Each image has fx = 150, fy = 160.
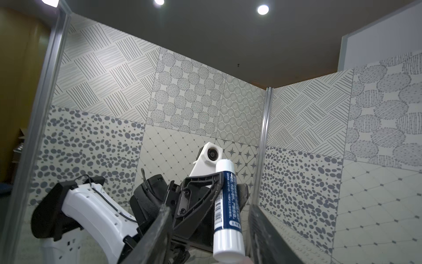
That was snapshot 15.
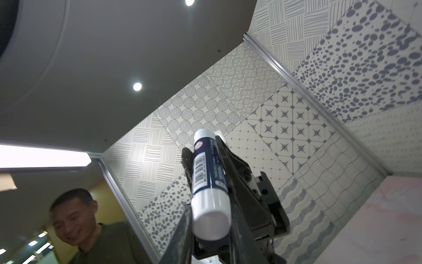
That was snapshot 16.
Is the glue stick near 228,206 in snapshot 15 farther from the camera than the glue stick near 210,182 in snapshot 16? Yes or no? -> yes
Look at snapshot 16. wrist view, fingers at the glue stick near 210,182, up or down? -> up
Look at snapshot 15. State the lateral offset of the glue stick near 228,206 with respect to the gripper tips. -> 17 mm right
